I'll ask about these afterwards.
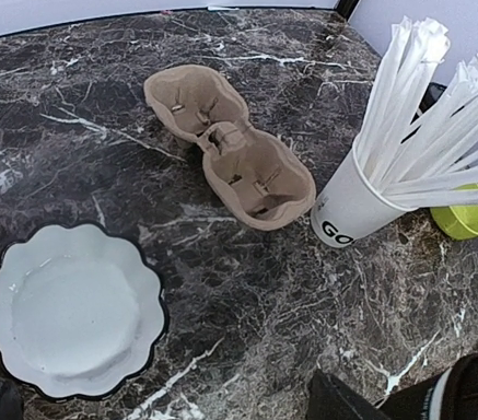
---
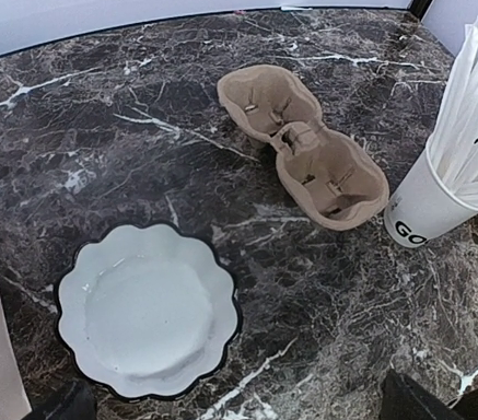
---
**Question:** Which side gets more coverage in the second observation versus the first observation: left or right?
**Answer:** left

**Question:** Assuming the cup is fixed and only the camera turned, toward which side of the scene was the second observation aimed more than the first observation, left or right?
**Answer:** left

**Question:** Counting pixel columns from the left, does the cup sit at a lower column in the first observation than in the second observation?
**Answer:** yes

